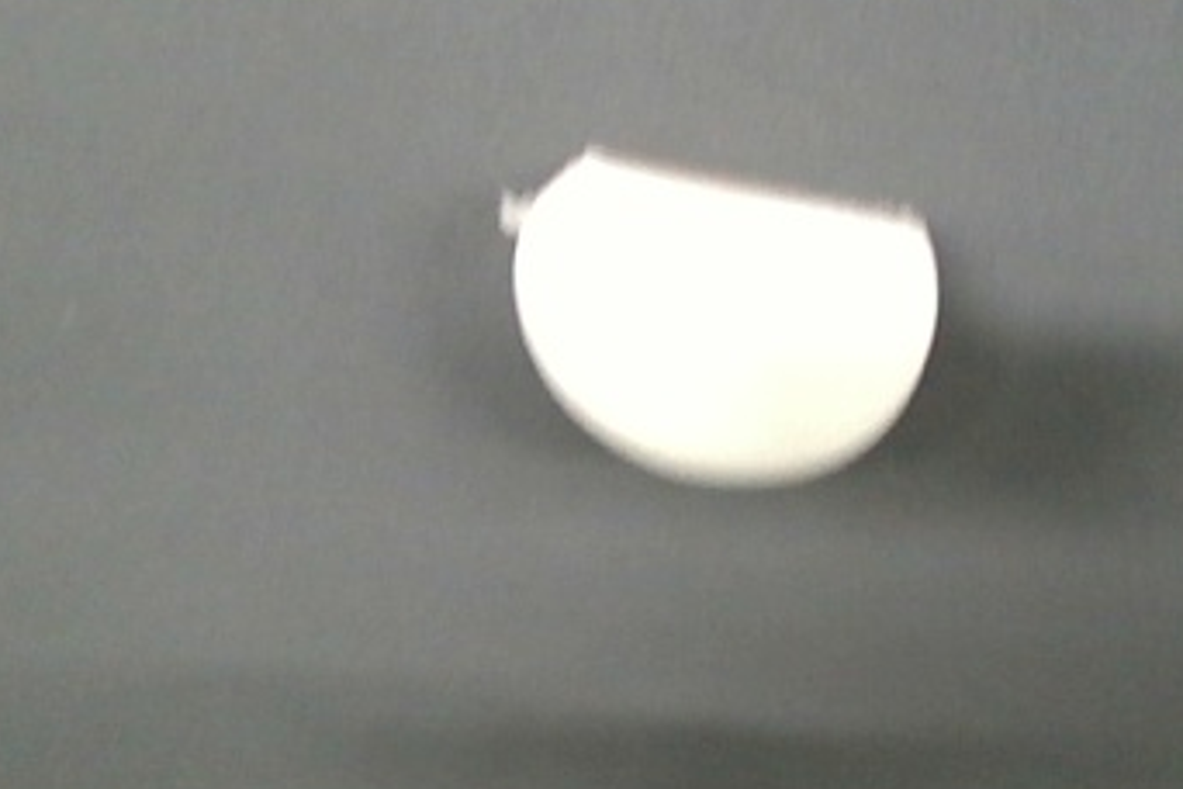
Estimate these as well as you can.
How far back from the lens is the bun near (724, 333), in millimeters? 199 millimeters
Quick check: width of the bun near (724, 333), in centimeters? 6.3 centimeters
